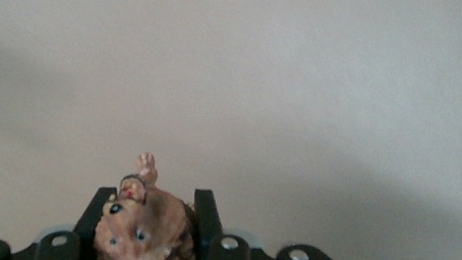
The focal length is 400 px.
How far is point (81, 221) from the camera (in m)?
0.13
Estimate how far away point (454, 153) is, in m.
0.47
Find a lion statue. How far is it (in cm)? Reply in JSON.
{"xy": [143, 245], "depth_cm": 10.8}
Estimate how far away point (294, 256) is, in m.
0.11
